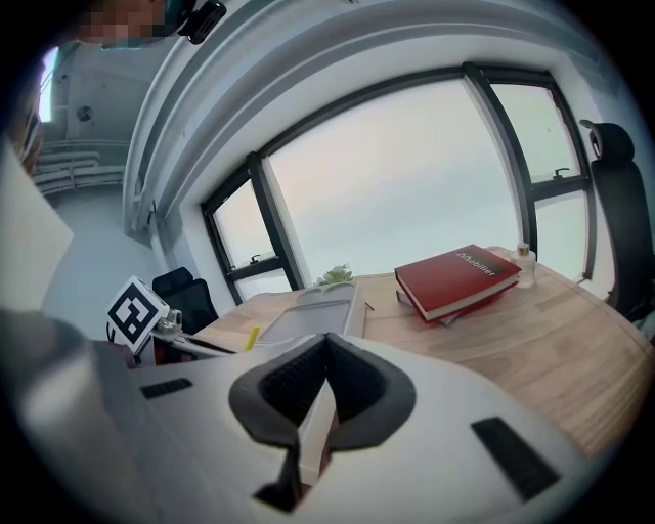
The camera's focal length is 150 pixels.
Which has the lower depth value, the spot at x=237, y=234 or the spot at x=468, y=236?
Answer: spot at x=468, y=236
How far is the spot at x=355, y=252 from where the picture was taken? (Unit: centimeters)
Answer: 100.9
What is the distance between the camera and the spot at x=227, y=293? (Unit: centimeters)
Answer: 147.9
How far back from the lens is the spot at x=393, y=306? (Unit: centimeters)
Answer: 39.2
Give me the depth of the spot at x=405, y=251. (Unit: centimeters)
Answer: 89.0
depth of the spot at x=343, y=293
(Unit: centimeters)
Answer: 39.1
Straight-line distance, the spot at x=343, y=293 to the spot at x=468, y=236? (Unit: centimeters)
Answer: 88.0
